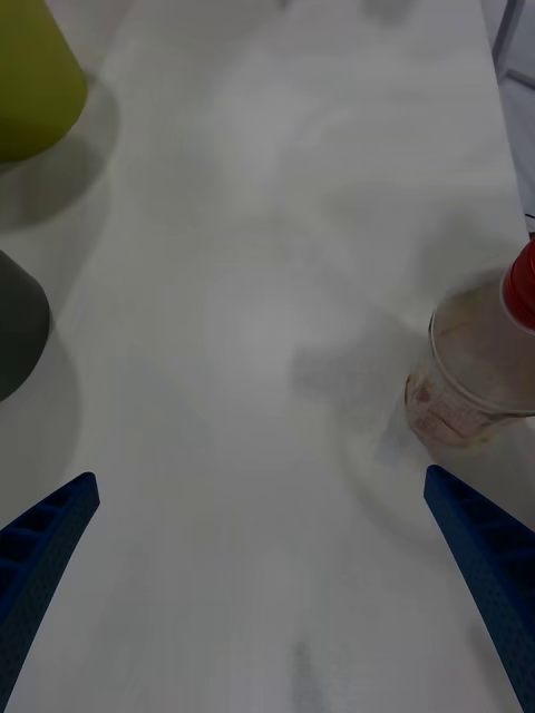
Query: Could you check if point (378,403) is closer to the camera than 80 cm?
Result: yep
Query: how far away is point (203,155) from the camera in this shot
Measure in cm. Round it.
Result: 44 cm
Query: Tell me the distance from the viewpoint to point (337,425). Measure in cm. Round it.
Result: 33 cm
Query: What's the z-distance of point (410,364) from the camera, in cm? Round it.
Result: 34 cm
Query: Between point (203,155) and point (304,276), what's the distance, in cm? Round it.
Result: 18 cm
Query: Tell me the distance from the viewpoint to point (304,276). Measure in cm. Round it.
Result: 38 cm
